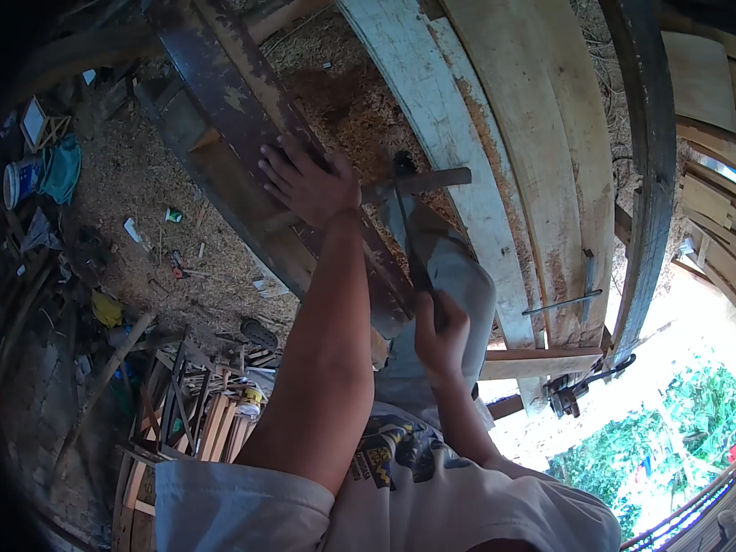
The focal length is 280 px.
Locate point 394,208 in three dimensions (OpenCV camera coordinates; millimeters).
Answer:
(79, -212, 864)

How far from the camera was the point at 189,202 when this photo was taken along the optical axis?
107.3cm

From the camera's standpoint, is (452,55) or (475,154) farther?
(475,154)

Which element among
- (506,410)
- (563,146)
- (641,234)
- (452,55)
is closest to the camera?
(452,55)

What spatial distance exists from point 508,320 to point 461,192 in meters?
0.409

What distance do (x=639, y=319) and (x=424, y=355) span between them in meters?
1.040

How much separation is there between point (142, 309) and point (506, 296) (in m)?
2.168

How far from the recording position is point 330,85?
28.00 inches

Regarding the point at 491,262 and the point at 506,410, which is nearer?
the point at 491,262

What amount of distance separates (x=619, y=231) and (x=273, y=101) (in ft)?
3.206

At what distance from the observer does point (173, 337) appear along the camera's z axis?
1.724m

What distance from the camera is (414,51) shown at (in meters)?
0.318

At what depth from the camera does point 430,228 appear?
29.12 inches

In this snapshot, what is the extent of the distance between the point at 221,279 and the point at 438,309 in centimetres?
134.6

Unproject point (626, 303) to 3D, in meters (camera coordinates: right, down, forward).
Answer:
(0.898, 0.089, 0.676)

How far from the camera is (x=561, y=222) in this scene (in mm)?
497

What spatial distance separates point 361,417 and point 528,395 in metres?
1.145

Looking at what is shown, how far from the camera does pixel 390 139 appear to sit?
82.7cm

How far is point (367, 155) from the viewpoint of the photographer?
0.891 metres

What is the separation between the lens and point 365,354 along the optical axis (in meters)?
0.263

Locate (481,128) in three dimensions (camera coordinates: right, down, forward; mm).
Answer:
(182, -250, 399)

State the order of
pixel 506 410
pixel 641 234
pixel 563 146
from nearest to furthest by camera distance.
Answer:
pixel 563 146
pixel 641 234
pixel 506 410

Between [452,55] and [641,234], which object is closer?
[452,55]
